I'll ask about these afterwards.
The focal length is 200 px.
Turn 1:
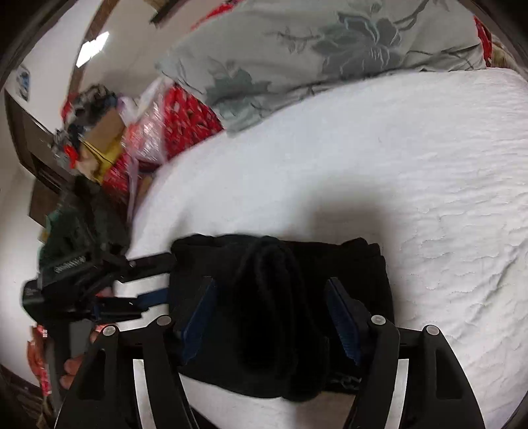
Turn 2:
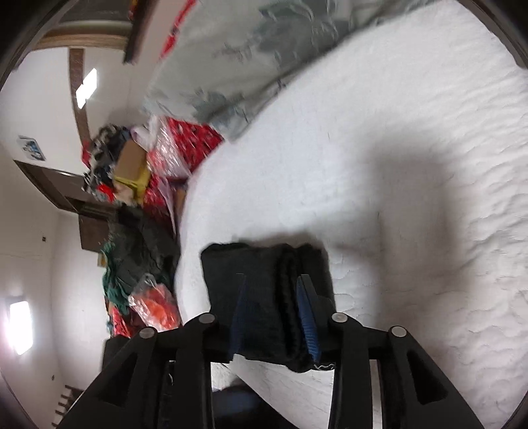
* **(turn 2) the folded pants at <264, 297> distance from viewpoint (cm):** 17.4
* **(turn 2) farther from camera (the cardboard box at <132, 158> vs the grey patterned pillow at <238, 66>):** cardboard box
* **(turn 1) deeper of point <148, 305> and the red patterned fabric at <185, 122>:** red patterned fabric at <185, 122>
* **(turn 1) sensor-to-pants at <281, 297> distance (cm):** 12.8
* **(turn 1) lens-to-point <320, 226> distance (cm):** 18.4
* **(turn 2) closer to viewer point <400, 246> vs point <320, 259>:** point <400, 246>
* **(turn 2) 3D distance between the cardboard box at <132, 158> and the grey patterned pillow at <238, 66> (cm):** 91.4
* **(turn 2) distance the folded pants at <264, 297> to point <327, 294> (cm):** 5.7
